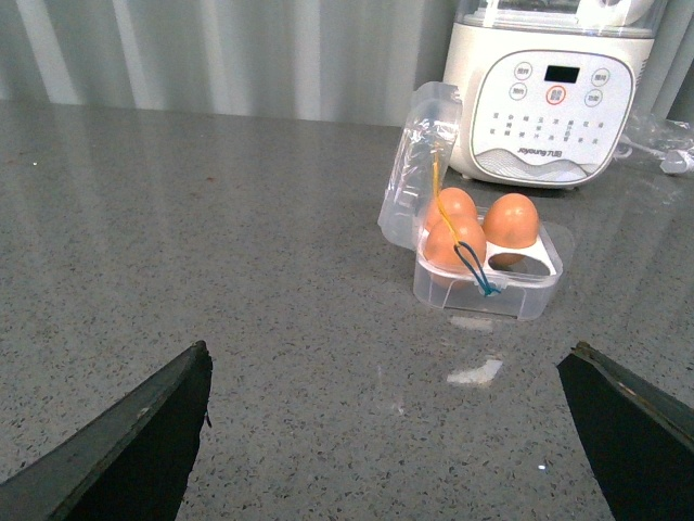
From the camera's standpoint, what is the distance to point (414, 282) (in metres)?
0.328

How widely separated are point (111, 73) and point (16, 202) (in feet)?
1.373

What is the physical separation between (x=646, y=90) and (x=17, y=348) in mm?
856

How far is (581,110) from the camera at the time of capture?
446mm

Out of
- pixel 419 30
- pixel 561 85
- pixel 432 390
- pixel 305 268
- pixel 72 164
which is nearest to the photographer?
pixel 432 390

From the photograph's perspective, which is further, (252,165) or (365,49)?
(365,49)

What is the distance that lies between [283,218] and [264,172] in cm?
13.3

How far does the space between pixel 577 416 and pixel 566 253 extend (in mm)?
347

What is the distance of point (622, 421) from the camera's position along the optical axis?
8.1cm

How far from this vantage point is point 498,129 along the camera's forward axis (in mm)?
467

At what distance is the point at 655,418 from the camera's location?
0.074 meters

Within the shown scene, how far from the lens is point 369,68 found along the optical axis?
0.714 m

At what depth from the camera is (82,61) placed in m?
0.739

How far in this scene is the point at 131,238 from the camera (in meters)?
0.385

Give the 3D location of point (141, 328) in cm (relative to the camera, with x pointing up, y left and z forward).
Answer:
(-4.1, 13.6, 28.5)

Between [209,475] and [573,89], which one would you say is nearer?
[209,475]

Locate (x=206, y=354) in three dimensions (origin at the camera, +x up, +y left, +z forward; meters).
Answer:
(-0.020, 0.032, 0.099)

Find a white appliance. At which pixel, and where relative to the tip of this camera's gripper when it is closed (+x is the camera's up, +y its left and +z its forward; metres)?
[553, 98], offset (0.196, -0.205, 0.342)
